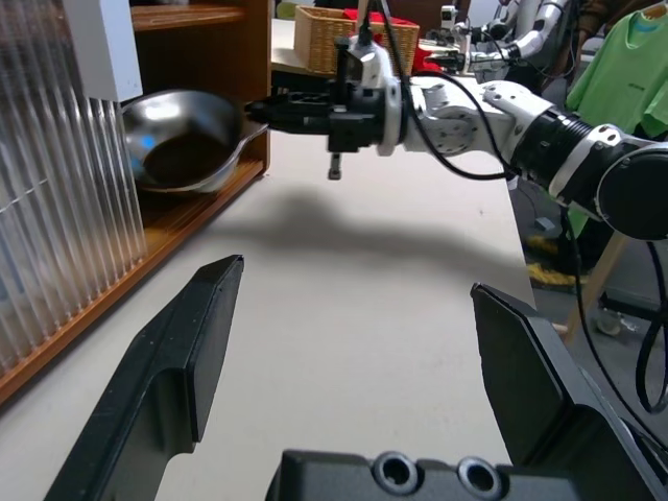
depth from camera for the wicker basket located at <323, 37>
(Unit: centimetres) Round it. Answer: 97
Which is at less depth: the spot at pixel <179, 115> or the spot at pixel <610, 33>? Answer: spot at pixel <179, 115>
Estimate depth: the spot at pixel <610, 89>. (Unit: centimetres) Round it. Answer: 97
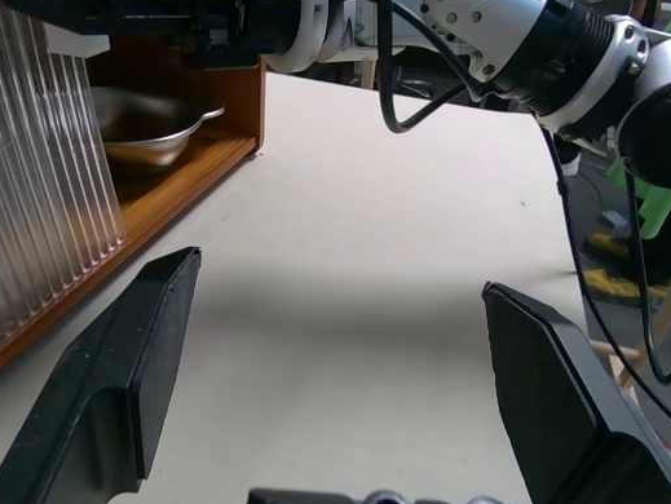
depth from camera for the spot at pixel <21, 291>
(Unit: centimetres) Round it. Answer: 23
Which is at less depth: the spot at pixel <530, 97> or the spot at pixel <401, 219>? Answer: spot at pixel <530, 97>
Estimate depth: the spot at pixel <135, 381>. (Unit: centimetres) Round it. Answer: 7
